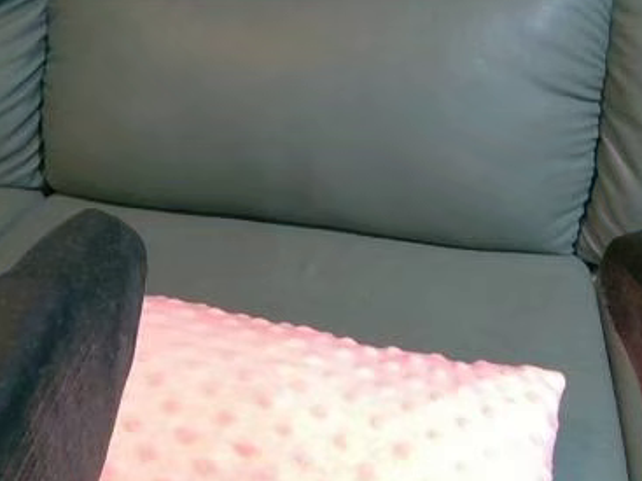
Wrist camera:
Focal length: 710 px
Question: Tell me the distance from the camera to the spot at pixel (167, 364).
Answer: 0.385 m

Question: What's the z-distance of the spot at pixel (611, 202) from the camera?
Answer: 0.629 m

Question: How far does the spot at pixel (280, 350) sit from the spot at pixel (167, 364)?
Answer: 0.062 m

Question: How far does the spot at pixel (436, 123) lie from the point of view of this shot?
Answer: 0.622 m

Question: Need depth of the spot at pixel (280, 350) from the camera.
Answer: 0.402 m

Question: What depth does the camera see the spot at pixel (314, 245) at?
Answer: 0.647 m

